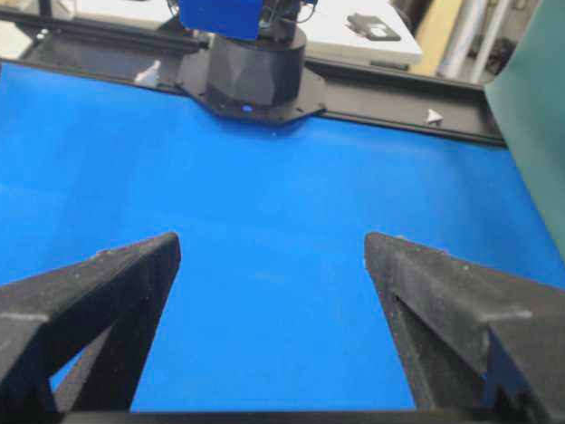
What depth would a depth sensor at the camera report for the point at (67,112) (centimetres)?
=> Around 68.1 cm
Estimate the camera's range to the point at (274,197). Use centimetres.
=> Around 64.1 cm
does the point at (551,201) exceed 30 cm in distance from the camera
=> Yes
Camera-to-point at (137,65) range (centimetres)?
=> Around 81.5 cm
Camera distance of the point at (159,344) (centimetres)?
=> Around 46.1 cm
